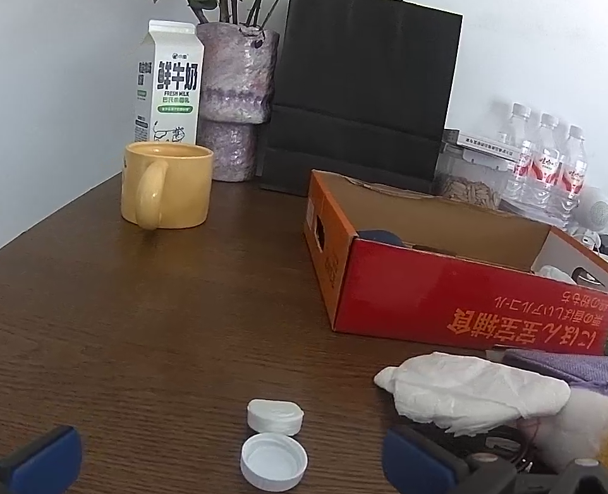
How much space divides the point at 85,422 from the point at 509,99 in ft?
2.70

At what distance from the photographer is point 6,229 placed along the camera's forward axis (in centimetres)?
83.3

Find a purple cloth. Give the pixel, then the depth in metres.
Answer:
(601, 368), 0.267 metres

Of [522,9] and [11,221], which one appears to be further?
[11,221]

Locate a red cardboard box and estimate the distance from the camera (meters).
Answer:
(476,308), 0.331 meters

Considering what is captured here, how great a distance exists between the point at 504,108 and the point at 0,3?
37.38 inches

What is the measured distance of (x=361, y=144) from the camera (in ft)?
2.26

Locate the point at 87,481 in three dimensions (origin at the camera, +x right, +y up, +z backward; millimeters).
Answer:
(-91, -99, -167)

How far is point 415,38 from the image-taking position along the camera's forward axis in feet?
2.09

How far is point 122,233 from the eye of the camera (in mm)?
439

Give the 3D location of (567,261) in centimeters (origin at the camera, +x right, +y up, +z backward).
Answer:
(32.6, -0.7, -51.6)

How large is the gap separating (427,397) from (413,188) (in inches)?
19.85

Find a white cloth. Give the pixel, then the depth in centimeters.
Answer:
(469, 390), 24.1 centimeters

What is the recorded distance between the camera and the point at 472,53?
0.74 meters

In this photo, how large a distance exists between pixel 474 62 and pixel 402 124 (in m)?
0.22

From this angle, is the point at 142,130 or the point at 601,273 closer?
the point at 601,273

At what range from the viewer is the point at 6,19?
0.69m

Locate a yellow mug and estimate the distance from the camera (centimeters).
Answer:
(166, 183), 44.6 centimeters

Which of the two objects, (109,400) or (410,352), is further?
(410,352)

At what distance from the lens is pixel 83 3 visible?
0.70 metres

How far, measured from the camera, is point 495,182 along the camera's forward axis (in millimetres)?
702
